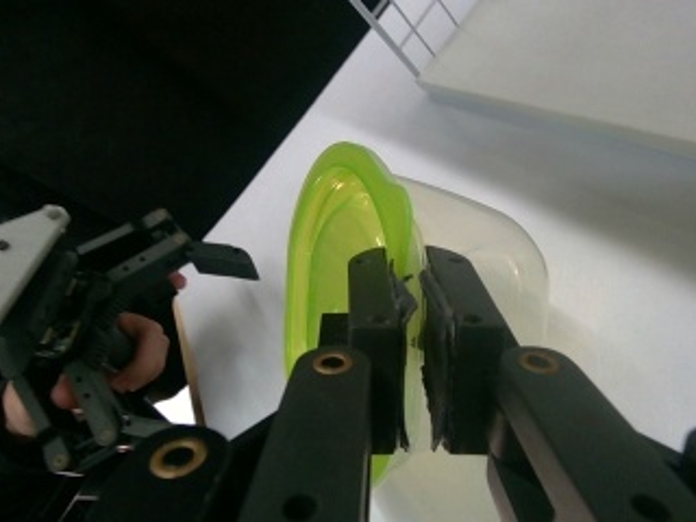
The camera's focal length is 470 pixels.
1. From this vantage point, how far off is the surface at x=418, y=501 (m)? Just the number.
0.188
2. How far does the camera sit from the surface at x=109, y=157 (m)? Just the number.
1.083
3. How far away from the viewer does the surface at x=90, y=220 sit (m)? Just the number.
1.108
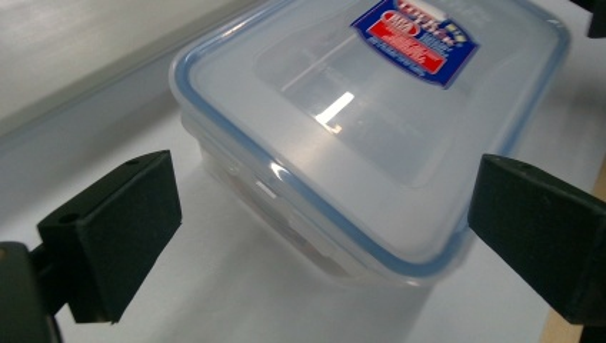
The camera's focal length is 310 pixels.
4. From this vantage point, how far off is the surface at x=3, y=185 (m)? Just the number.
0.149
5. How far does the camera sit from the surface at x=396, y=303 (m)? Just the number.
0.156
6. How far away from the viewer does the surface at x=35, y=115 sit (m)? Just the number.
0.156
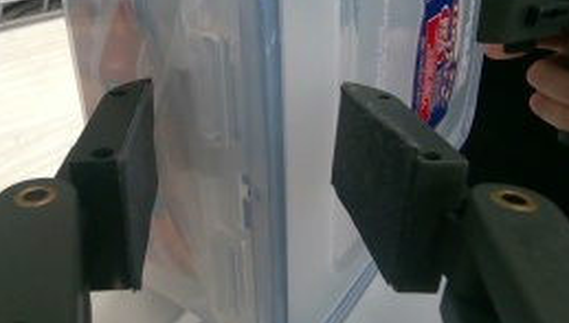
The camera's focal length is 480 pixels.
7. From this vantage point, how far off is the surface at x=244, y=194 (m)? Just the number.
0.116
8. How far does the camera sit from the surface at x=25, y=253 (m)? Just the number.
0.058
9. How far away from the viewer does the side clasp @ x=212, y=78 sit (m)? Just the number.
0.108
